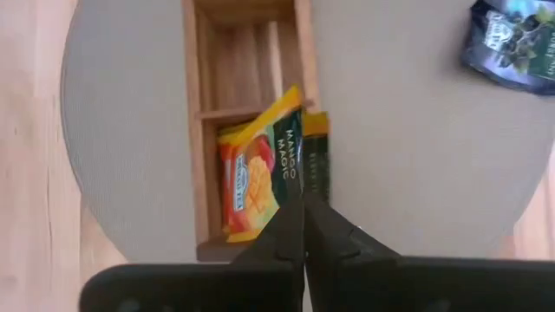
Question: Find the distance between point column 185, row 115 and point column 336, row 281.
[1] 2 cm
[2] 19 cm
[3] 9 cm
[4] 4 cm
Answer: 2

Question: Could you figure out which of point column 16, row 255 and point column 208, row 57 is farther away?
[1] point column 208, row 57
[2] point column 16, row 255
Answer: 2

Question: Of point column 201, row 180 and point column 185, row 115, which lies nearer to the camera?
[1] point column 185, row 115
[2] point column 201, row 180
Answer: 2

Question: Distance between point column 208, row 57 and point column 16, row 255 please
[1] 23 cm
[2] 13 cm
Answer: 1

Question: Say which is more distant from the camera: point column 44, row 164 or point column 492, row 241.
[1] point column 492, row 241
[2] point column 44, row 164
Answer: 2

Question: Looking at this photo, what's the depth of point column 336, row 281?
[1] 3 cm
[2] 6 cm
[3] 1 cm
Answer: 2

